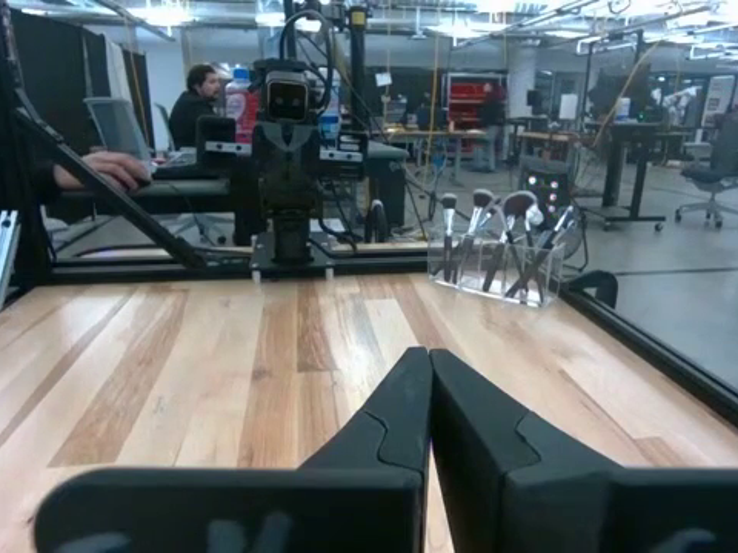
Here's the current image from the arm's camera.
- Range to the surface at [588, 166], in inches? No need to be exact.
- around 180 inches
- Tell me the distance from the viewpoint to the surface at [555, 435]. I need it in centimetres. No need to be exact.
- around 7 centimetres
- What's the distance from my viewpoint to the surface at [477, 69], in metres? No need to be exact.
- around 4.37 metres
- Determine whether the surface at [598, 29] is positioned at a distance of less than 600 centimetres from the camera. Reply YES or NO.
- YES
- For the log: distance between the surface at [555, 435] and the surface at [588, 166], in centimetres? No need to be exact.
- around 504 centimetres
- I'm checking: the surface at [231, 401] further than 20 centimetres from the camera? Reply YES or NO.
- YES
